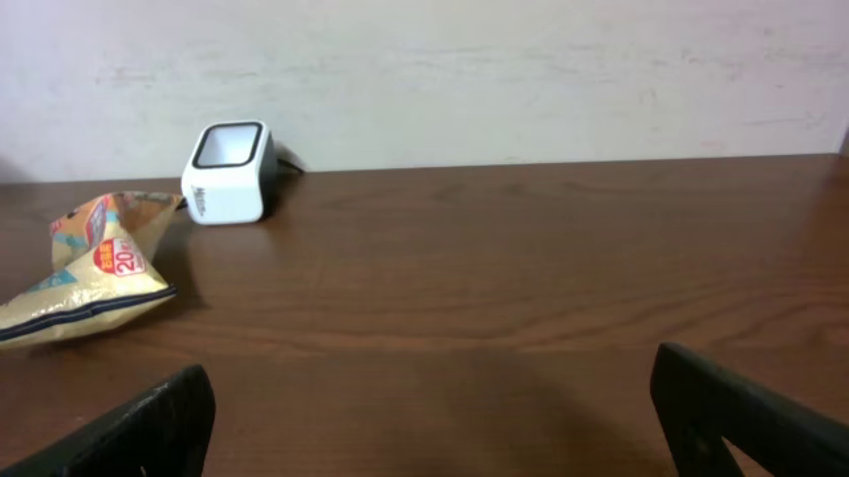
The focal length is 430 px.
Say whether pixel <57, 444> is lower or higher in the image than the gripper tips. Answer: lower
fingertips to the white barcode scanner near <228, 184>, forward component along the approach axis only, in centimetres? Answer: 37.8 centimetres
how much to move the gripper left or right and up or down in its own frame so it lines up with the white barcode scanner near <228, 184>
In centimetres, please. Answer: left 21.3 centimetres, then down 7.2 centimetres
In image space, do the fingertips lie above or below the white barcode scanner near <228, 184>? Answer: below
